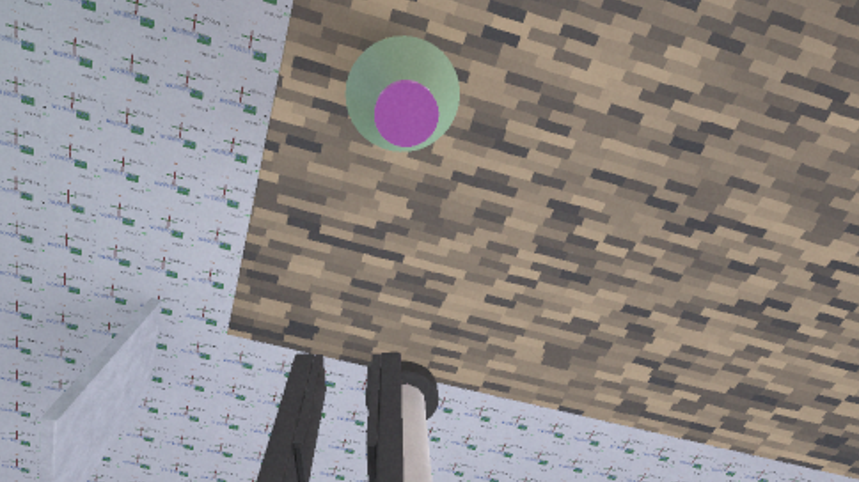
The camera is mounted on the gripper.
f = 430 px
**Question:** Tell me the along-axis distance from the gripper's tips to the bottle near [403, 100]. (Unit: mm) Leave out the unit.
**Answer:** 118

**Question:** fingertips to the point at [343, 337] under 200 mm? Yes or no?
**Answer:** no

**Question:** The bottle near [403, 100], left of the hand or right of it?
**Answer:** right

